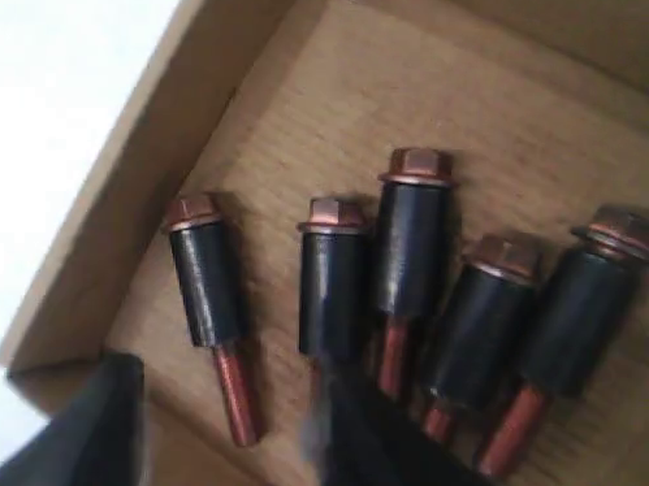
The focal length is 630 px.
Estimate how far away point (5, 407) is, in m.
0.23
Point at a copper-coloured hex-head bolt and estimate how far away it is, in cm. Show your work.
Location: (412, 165)
Edges: (390, 164), (451, 168)
Size in pixels = √((451 - 390)² + (168 - 164)²) = 61 px
True size ≈ 1.7 cm
Distance = focal length · true size / size in pixels = 630 · 1.7 / 61 = 17.6 cm
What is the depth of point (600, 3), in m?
0.14
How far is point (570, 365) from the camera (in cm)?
16.3
